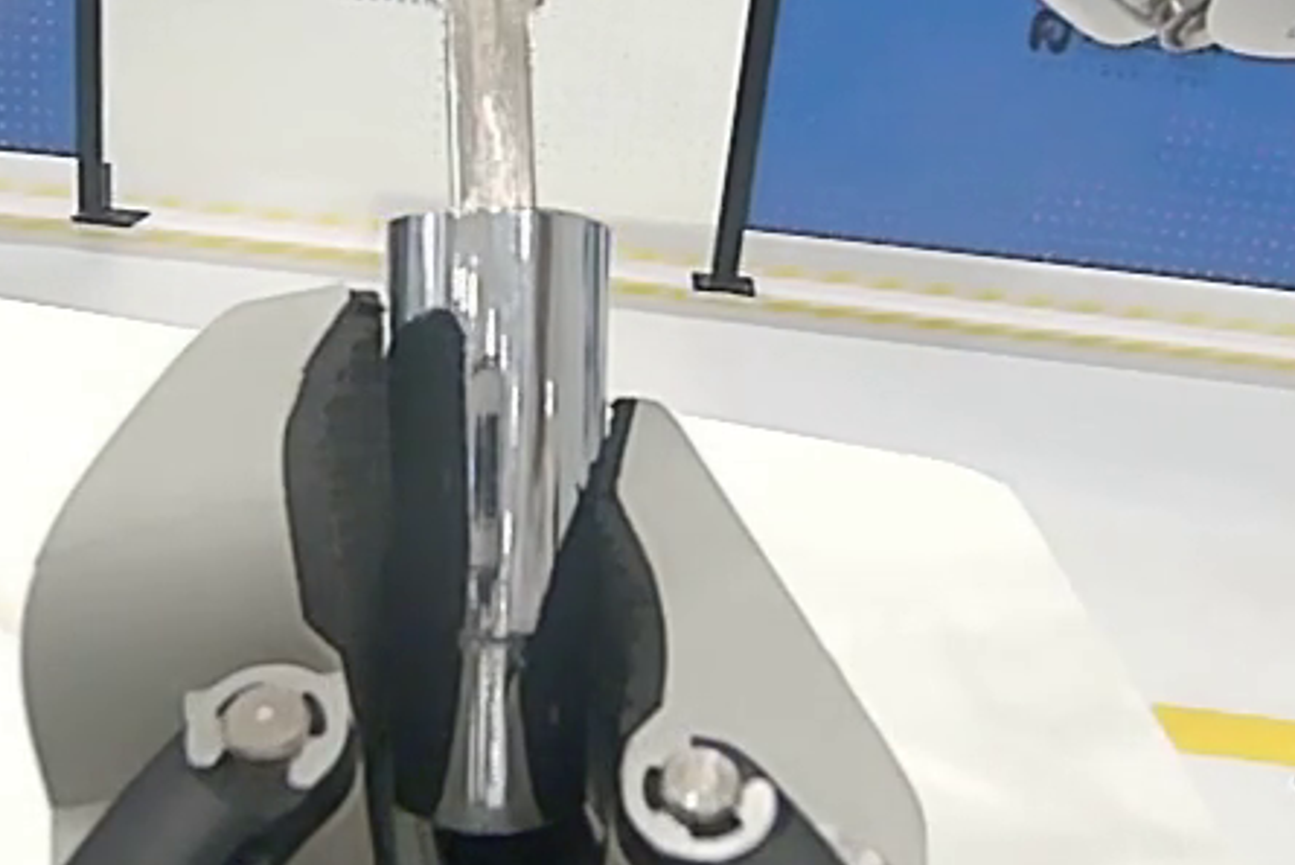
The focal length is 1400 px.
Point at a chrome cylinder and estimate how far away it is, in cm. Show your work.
Pixel: (499, 304)
Endpoints: (497, 211), (497, 831)
Size in pixels = 831 - 211 = 620 px
Real size ≈ 5.3 cm
Distance from the camera = focal length × real size / size in pixels = 1400 × 5.3 / 620 = 12.0 cm
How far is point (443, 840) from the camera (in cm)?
11.4
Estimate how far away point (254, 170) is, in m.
3.14
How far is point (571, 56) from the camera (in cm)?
296.1
